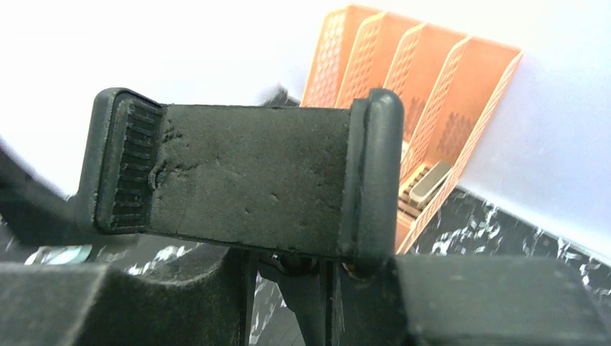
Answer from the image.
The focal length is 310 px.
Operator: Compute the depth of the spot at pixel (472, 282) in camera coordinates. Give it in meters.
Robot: 0.035
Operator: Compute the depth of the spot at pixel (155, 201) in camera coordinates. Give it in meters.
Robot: 0.081
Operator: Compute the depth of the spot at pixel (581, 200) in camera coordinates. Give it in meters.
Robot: 0.521
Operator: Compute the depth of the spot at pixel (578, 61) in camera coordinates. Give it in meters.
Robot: 0.441
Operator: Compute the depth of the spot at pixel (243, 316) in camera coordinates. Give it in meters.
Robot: 0.096
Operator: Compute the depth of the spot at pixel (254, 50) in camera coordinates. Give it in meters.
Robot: 0.807
